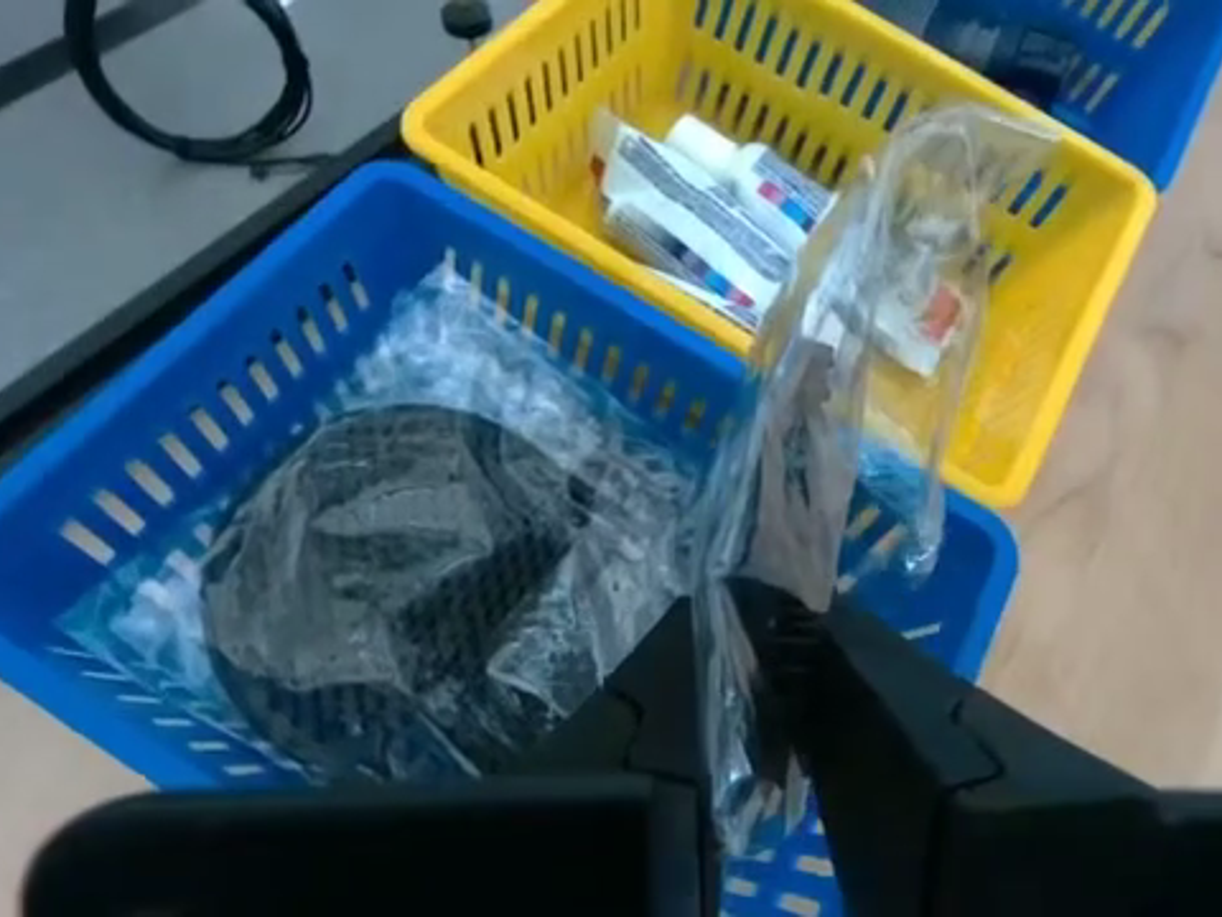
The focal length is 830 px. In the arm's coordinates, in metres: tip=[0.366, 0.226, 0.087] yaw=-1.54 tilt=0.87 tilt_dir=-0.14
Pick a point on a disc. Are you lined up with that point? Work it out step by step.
Disc: at (787, 447)
Spot straight below the gripper: (758, 614)
Error right in the image: about -0.004 m
Error up in the image: about 0.010 m
Image right, in the arm's axes = (cos(yaw), sin(yaw)) = (cos(-1.54), sin(-1.54)) = (0.031, -1.000)
Image up, in the arm's axes = (-sin(yaw), cos(yaw)) = (1.000, 0.031)
Move = error right * image right + error up * image up = -0.004 * (0.031, -1.000) + 0.010 * (1.000, 0.031) = (0.010, 0.004) m
New position = tip + move = (0.366, 0.226) + (0.010, 0.004) = (0.376, 0.230) m
Distance to move = sqrt(0.010^2 + 0.004^2) = 0.011 m
Lined up (within 0.02 m)? 0.011 < 0.02, so yes
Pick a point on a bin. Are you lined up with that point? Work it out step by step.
Bin: at (164, 485)
Spot straight below the gripper: (758, 614)
Error right in the image: about -0.101 m
Error up in the image: about 0.038 m
Image right, in the arm's axes = (cos(yaw), sin(yaw)) = (cos(-1.54), sin(-1.54)) = (0.031, -1.000)
Image up, in the arm's axes = (-sin(yaw), cos(yaw)) = (1.000, 0.031)
Move = error right * image right + error up * image up = -0.101 * (0.031, -1.000) + 0.038 * (1.000, 0.031) = (0.035, 0.102) m
New position = tip + move = (0.366, 0.226) + (0.035, 0.102) = (0.401, 0.328) m
Distance to move = sqrt(0.035^2 + 0.102^2) = 0.108 m
Lined up (within 0.02 m)? 0.108 >= 0.02, so no
